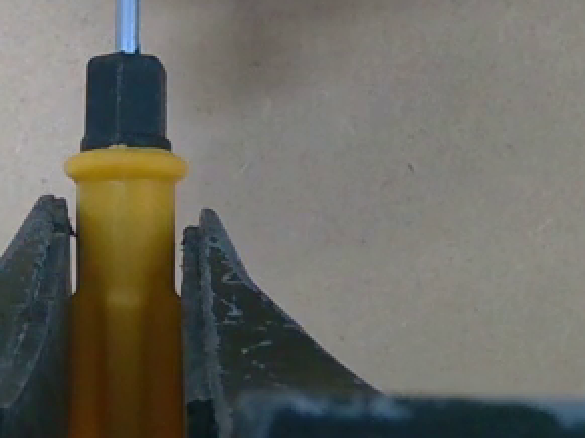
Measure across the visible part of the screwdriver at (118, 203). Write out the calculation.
True size ≈ 1.4 cm
Endpoints: (77, 203), (173, 203)
Size in the image = 173 − 77 = 96 px
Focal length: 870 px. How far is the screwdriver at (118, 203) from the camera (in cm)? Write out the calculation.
Distance = focal length × true size ÷ size in the image = 870 × 1.4 ÷ 96 = 12.7 cm
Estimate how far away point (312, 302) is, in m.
0.220
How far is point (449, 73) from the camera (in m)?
0.193
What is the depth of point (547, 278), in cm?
21.2
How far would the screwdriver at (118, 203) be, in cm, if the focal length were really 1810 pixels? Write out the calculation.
Distance = focal length × true size ÷ size in the image = 1810 × 1.4 ÷ 96 = 26.4 cm
